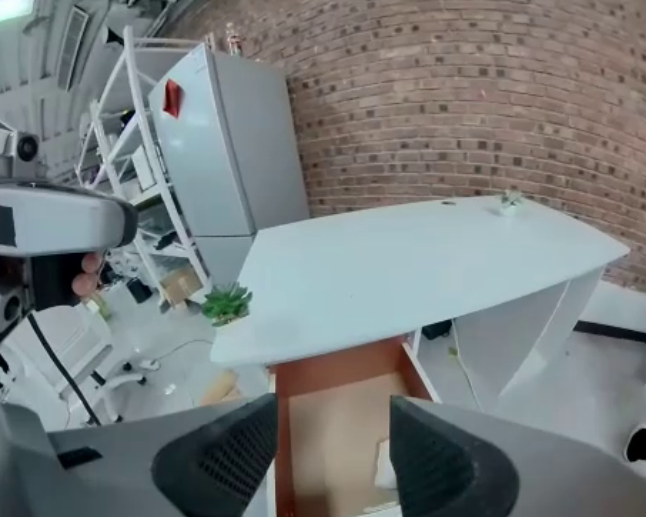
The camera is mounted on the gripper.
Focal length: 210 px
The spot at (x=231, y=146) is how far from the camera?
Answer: Maybe 86.9 cm.
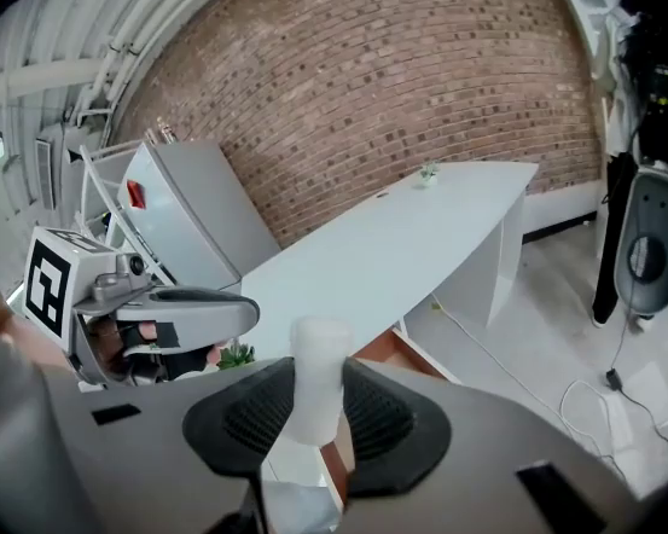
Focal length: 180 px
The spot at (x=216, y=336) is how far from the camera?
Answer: Maybe 11.5 cm.
